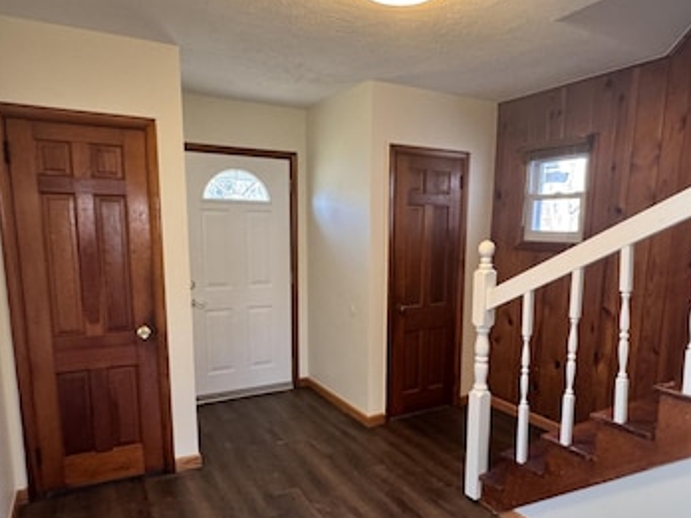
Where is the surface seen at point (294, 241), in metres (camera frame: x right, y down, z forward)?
(-0.40, -0.12, 4.39)

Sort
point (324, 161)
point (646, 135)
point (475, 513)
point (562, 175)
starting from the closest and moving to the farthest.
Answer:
point (475, 513)
point (646, 135)
point (562, 175)
point (324, 161)

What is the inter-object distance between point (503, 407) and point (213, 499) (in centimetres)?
226

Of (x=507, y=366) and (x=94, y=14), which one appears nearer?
(x=94, y=14)

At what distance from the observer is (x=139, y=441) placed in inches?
115

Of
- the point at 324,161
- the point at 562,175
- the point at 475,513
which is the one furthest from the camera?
the point at 324,161

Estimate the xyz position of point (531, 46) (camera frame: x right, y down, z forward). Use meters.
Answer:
(0.99, -1.09, 2.74)

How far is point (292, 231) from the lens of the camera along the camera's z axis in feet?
14.4

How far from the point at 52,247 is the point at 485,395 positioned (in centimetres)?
230

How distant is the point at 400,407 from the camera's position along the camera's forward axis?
3.73 m

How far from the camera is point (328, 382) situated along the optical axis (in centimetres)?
419

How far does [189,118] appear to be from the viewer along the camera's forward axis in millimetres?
3949

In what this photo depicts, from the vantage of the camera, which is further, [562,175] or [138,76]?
[562,175]

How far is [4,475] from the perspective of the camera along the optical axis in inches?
95.6

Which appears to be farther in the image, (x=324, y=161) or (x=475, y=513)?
(x=324, y=161)

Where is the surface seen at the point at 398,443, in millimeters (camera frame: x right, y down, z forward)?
(366, 1252, 3304)

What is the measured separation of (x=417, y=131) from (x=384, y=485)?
7.67 feet

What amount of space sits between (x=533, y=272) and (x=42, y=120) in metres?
2.44

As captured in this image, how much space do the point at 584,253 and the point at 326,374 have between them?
2688 mm

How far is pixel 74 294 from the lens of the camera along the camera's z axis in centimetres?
276

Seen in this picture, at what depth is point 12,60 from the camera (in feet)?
8.55

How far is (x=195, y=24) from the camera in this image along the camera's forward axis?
259cm

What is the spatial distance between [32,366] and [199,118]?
210 centimetres
